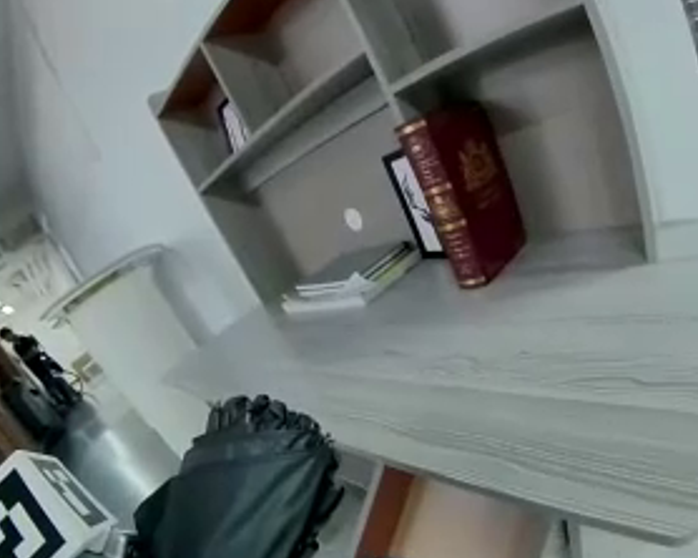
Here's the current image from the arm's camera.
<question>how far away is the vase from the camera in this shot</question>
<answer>No vase in view, so I can't say.</answer>
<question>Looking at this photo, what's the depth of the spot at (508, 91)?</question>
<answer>Depth: 48.2 centimetres.</answer>
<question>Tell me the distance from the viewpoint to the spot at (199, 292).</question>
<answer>Roughly 154.4 centimetres.</answer>
